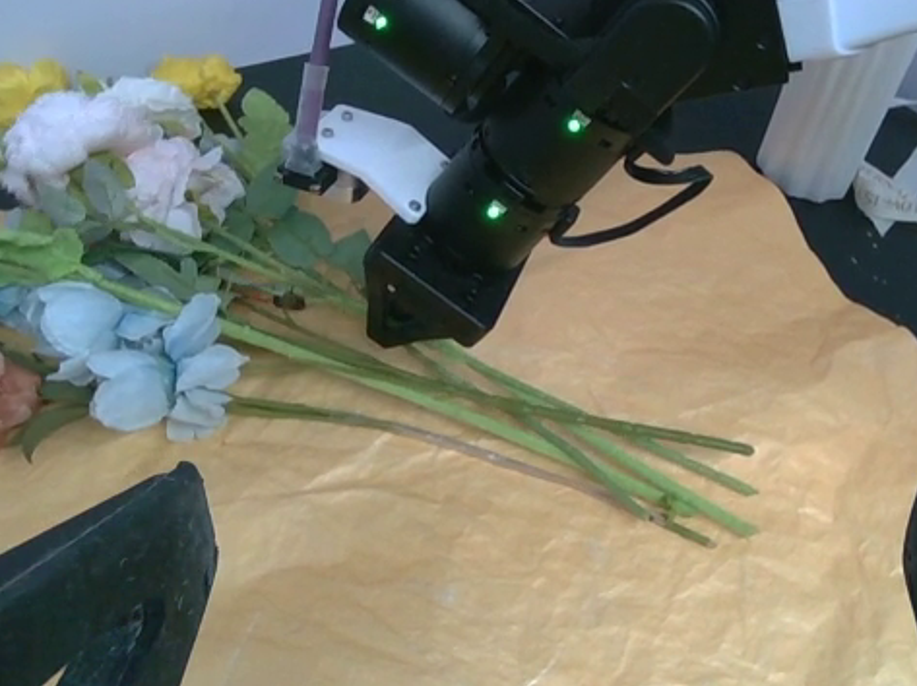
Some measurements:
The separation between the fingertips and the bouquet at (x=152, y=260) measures 39.5cm.
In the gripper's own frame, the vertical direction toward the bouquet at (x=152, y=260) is down.
